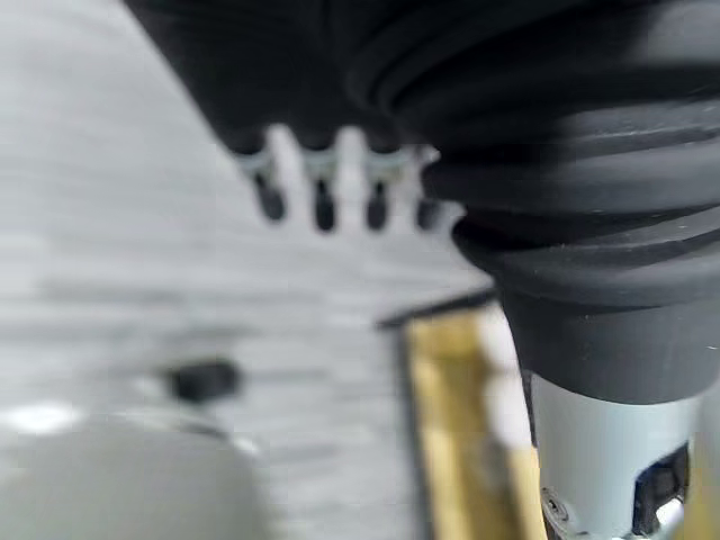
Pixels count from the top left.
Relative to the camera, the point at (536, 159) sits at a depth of 0.063 metres.
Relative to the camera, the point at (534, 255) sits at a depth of 0.088 metres.
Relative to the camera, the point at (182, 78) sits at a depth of 0.076 metres.
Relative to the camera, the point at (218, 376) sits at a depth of 0.588 metres.
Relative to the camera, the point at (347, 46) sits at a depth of 0.063 metres.
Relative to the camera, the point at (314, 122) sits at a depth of 0.090 metres.
